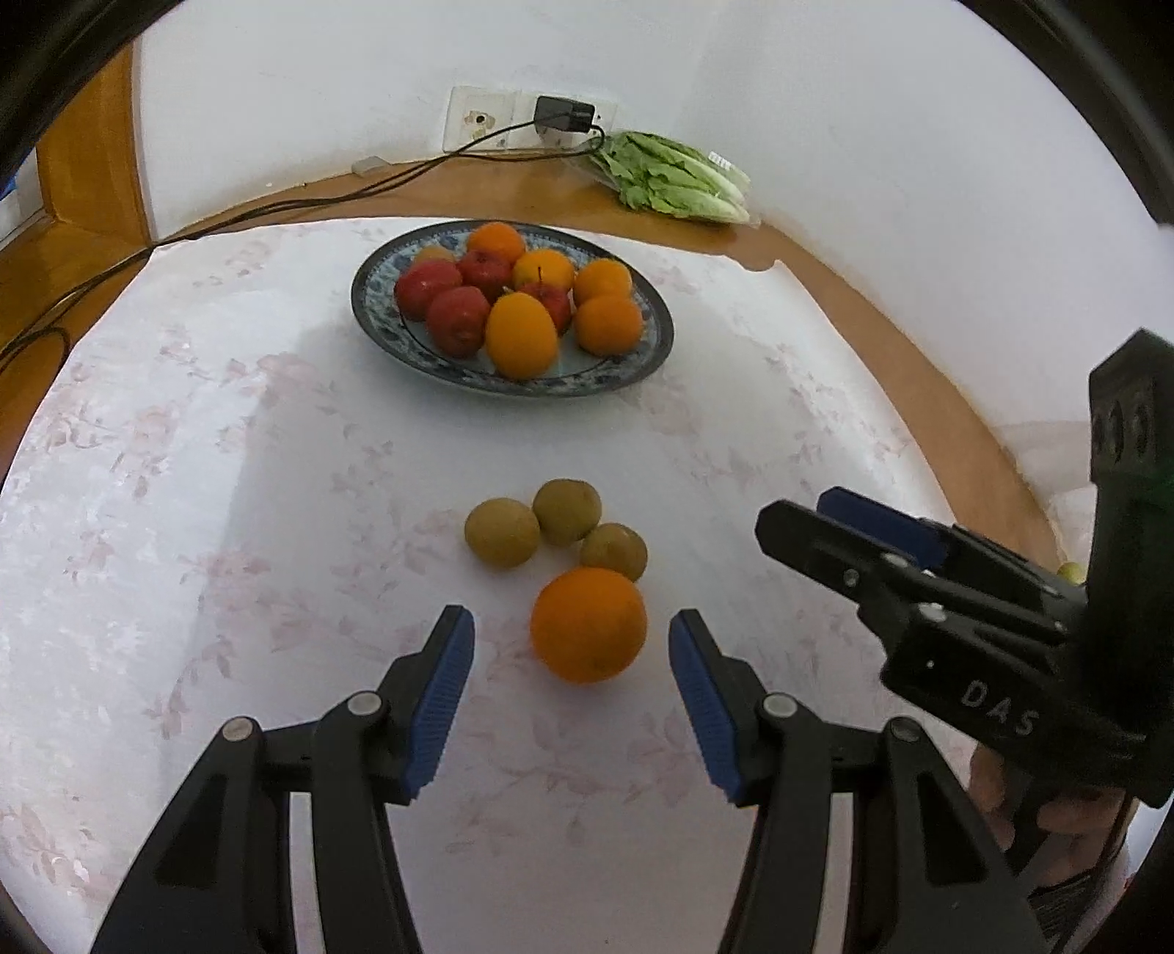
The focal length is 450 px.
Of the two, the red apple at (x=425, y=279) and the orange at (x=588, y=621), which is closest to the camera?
the orange
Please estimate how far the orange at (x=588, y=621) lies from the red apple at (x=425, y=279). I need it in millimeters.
approximately 168 mm
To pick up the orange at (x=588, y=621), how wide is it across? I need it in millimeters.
approximately 33 mm
